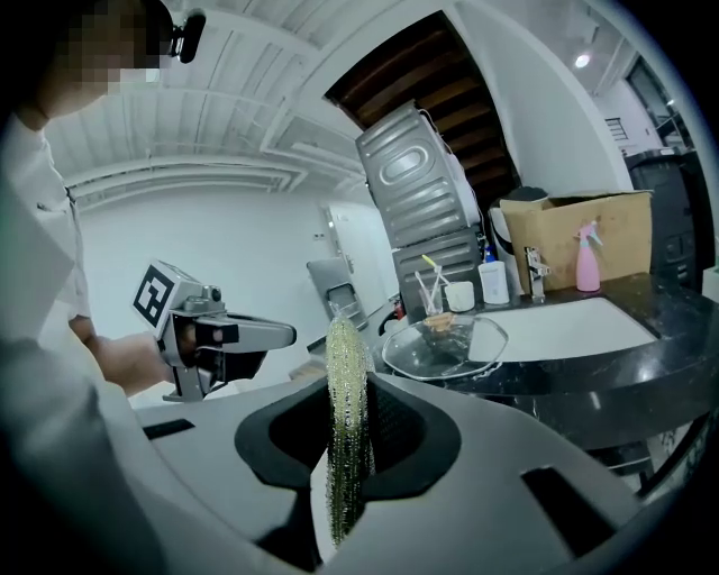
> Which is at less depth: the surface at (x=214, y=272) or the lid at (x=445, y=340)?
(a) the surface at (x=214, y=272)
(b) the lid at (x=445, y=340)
b
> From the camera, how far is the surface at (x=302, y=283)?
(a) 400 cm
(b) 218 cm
b
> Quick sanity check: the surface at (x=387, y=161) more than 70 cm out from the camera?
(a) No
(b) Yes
b
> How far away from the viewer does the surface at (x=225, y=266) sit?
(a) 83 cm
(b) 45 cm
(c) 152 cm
c
